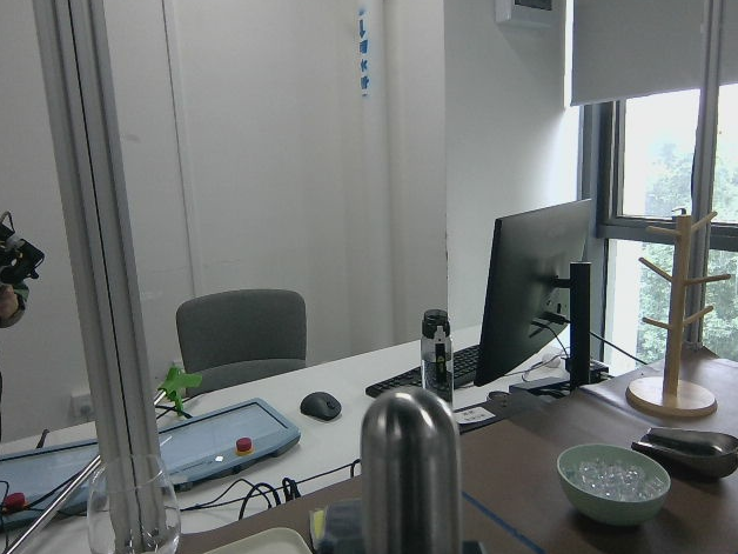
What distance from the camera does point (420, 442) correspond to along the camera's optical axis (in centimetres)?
13.3

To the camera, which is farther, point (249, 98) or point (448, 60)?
point (249, 98)

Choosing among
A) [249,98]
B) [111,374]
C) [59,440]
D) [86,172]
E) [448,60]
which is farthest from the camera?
[249,98]

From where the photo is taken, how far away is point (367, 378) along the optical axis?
4.823ft

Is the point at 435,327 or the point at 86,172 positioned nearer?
the point at 86,172

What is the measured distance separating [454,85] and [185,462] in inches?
74.36

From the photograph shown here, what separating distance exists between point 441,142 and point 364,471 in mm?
2335

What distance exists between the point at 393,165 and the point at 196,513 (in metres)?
2.052

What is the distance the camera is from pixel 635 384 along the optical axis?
106.0 cm

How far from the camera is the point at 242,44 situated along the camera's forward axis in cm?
260.4

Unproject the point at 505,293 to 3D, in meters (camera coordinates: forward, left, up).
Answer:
(1.019, -0.255, -0.031)

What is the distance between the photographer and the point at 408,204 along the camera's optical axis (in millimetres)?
2608

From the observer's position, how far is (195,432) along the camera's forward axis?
115.3 cm

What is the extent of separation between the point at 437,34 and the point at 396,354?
1441mm

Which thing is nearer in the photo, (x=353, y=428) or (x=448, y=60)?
(x=353, y=428)

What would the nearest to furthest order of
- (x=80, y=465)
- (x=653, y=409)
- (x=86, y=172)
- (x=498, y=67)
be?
1. (x=86, y=172)
2. (x=653, y=409)
3. (x=80, y=465)
4. (x=498, y=67)

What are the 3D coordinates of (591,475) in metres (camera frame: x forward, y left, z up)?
(0.726, -0.297, -0.265)

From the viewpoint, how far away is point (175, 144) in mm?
2503

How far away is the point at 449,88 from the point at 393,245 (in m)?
0.814

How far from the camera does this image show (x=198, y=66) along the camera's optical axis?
2509 mm

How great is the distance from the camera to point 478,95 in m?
2.421

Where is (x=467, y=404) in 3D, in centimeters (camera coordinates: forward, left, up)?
(125.8, -22.6, -29.3)

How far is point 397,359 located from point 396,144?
4.490 feet
